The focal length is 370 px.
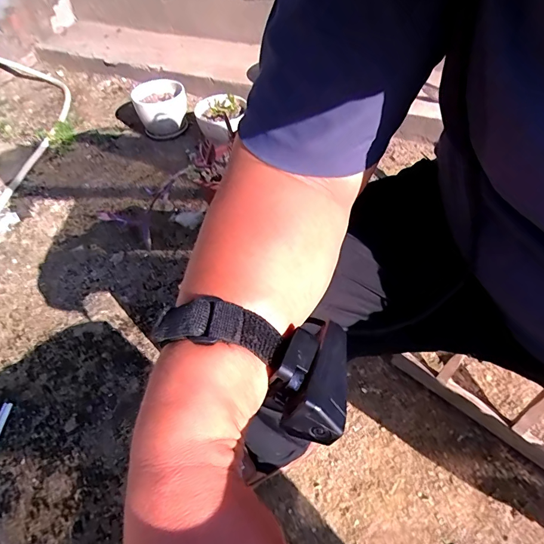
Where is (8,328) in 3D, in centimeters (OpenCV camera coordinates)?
(-61.2, 13.1, 85.1)

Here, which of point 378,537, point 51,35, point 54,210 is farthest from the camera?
point 51,35

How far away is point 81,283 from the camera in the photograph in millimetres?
911

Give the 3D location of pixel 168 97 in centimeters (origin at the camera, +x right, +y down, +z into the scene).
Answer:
(-32.1, -53.8, 115.9)

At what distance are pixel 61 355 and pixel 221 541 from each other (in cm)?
78.8

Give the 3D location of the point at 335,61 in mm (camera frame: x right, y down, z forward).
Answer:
(31, -103, 186)

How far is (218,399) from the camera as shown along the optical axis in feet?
0.583

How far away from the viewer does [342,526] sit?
1.932 feet

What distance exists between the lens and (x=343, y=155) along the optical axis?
0.757 feet

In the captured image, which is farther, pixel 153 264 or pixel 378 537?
pixel 153 264

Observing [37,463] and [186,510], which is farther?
[37,463]

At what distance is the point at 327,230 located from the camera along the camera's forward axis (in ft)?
0.829

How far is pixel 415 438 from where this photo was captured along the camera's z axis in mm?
659

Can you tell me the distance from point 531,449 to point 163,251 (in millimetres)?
857

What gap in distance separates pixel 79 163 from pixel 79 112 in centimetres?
30.2

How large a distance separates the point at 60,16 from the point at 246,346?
156.2 centimetres

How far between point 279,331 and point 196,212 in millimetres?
828

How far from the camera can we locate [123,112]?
1268mm

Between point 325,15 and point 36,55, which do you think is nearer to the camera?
point 325,15

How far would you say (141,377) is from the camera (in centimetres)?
73.6

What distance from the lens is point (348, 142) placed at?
222 mm

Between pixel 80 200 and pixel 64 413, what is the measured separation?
61.1 cm

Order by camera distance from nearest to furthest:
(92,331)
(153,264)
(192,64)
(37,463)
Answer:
(37,463), (92,331), (153,264), (192,64)
